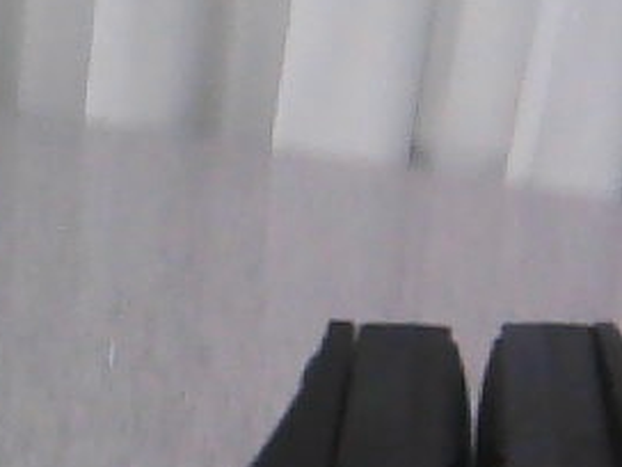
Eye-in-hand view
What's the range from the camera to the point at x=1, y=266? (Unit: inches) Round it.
Close to 20 in.
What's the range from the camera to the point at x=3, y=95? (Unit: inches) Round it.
Close to 32 in.
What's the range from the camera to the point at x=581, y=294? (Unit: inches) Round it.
Close to 21 in.
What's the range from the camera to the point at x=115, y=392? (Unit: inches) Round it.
Close to 16 in.
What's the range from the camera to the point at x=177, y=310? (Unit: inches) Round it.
Close to 19 in.
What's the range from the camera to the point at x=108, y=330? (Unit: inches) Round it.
Close to 18 in.
